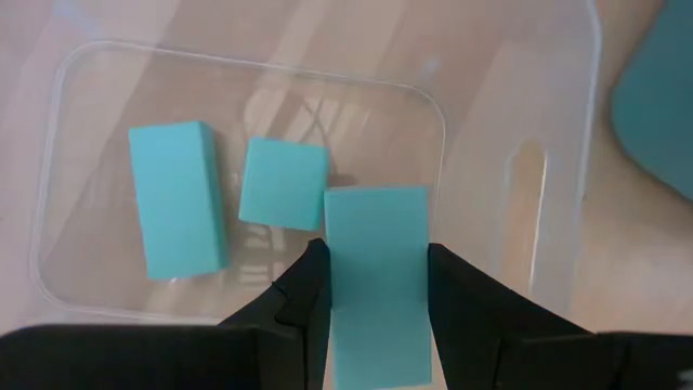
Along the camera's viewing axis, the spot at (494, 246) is 0.17 m out.
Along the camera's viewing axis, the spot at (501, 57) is 0.17 m out.
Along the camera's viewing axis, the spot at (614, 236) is 0.17 m out.
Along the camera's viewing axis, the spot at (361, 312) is 0.10 m out.
